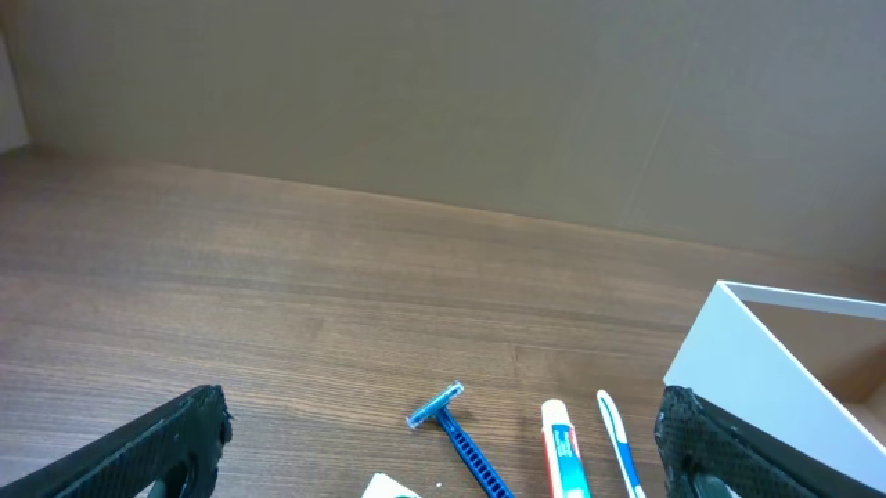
Along the gripper's pointing direction, the toothbrush at <613, 422> lies ahead of the fingertips by 6.1 inches.
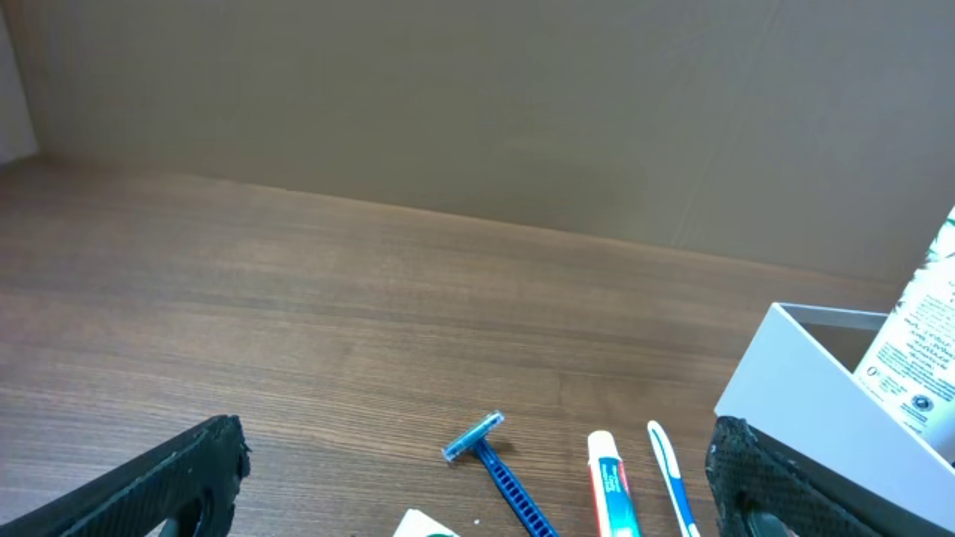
Along the gripper's pointing direction, the white tube at <906, 366> lies ahead of the fingertips by 4.9 inches.
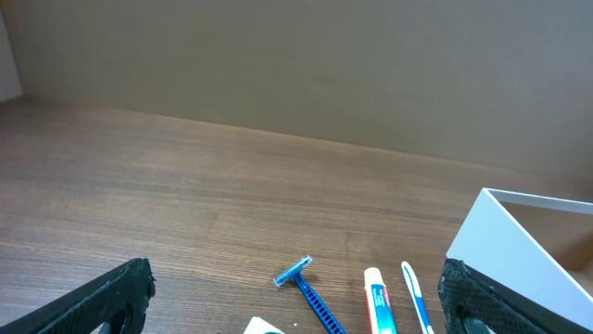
Along the gripper's pointing direction, the toothbrush at <410, 278> lies ahead of the fingertips by 6.4 inches.
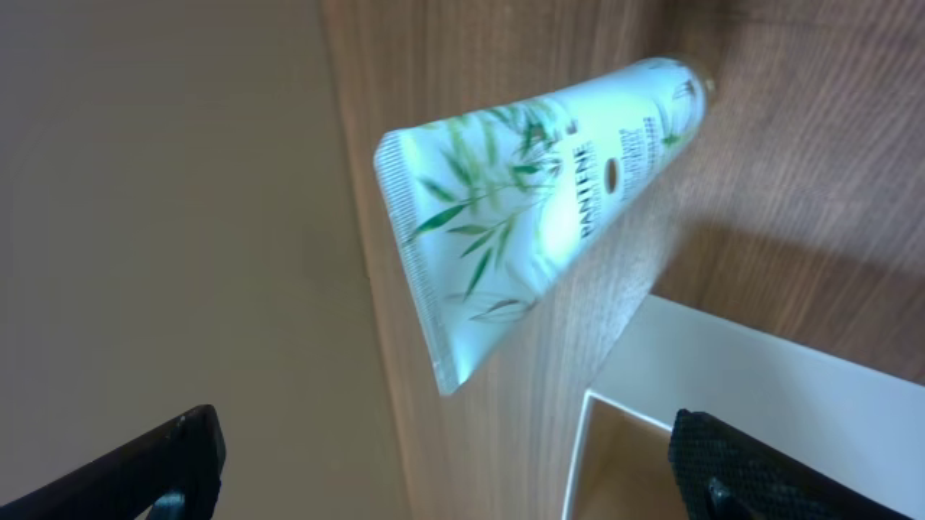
Along the gripper's pointing direction, the white tube at <509, 179> lies ahead of the fingertips by 2.3 inches.
